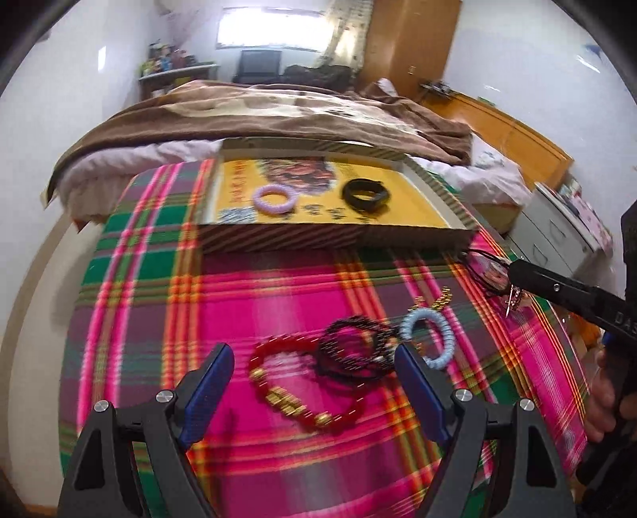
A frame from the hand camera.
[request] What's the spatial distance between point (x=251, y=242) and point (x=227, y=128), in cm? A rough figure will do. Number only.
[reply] 55
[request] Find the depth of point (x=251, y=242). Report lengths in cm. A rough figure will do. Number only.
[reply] 21
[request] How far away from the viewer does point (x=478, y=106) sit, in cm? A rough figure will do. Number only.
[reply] 114
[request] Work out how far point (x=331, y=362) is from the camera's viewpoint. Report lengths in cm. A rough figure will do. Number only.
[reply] 15
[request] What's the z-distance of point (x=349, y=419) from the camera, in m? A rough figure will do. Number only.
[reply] 0.13
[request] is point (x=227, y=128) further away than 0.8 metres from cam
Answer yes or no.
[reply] no
